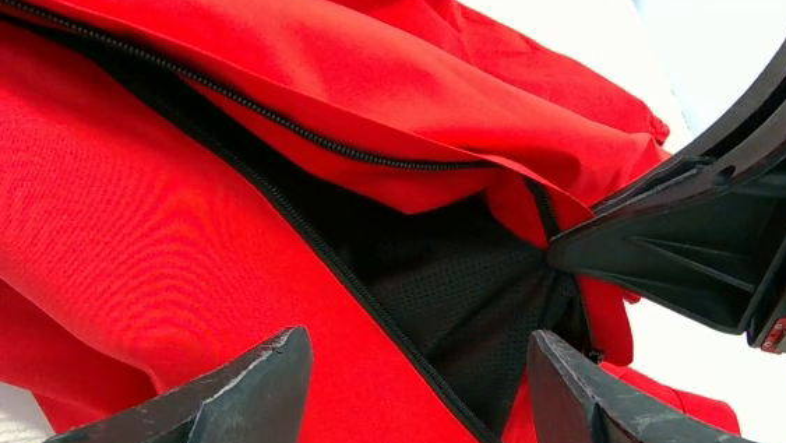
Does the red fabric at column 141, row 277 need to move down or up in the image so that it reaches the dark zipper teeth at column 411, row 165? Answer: Up.
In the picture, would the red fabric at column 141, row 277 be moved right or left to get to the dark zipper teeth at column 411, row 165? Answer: Right.
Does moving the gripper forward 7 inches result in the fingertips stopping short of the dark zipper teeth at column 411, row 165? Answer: No.
